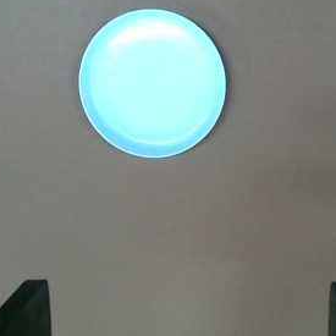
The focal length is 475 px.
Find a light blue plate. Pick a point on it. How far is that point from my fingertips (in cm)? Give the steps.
Where the fingertips would meet: pixel (189, 309), depth: about 16.4 cm
Light blue plate: pixel (150, 83), depth: about 60.1 cm
Ahead = object depth - fingertip depth = 60.1 - 16.4 = 43.7 cm
Right of the fingertips: about -7.6 cm
Down from the fingertips: about -12.1 cm
Straight-line distance = sqrt(ahead^2 + right^2 + down^2) = sqrt(43.7^2 + (-7.6)^2 + (-12.1)^2) = 46.0 cm
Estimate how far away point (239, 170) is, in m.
0.62
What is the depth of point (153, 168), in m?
0.63
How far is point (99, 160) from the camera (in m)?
0.63
